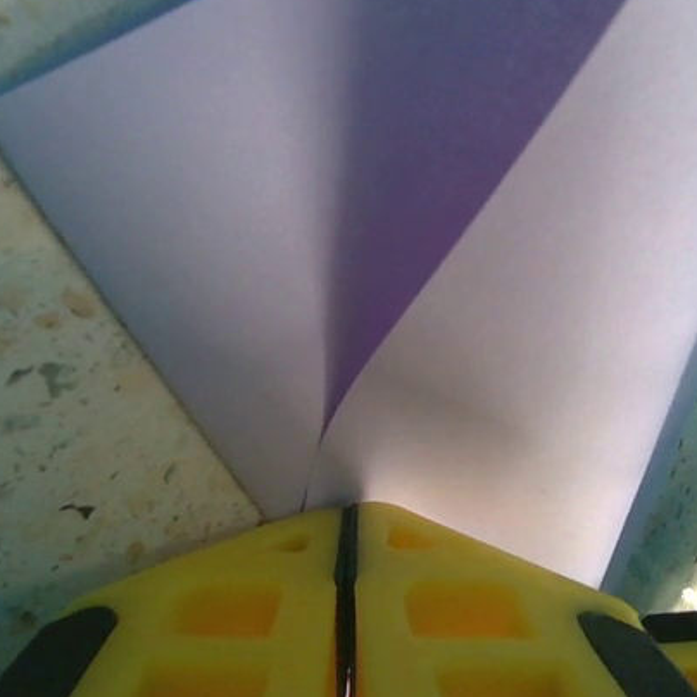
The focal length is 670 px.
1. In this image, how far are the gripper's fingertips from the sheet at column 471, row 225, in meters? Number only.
0.046
